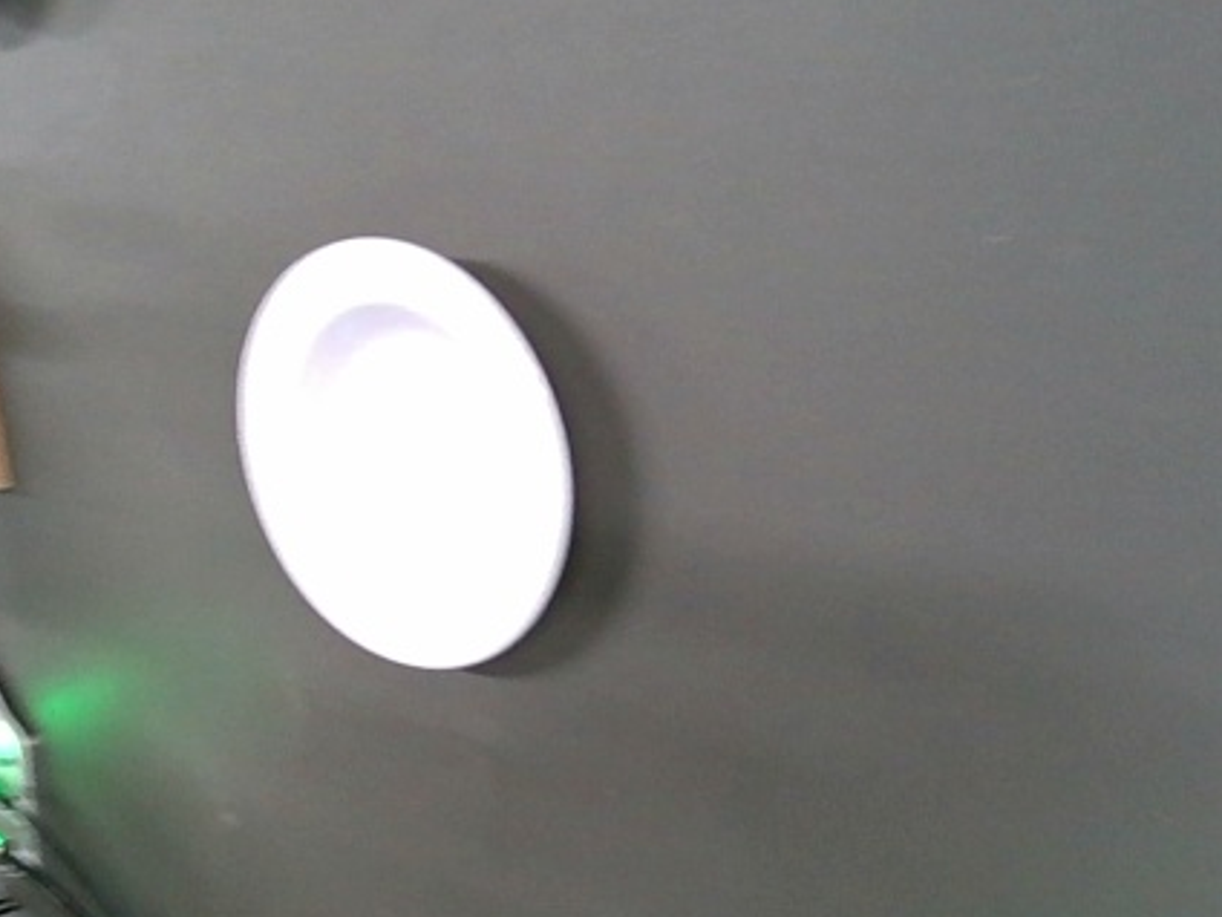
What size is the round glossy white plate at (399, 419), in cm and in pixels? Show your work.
Real span ≈ 21.6 cm
Edge pixels: (335, 243), (474, 662)
Span in the image = √((474 − 335)² + (662 − 243)²) = 441 px
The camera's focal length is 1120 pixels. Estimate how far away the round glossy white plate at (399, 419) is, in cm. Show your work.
Depth = focal length × real span ÷ span in the image = 1120 × 21.6 ÷ 441 = 54.9 cm
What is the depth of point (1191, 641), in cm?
39.8
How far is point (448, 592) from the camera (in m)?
0.578
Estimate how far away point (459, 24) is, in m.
0.504
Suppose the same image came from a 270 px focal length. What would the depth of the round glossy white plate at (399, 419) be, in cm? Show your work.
Depth = focal length × real span ÷ span in the image = 270 × 21.6 ÷ 441 = 13.2 cm
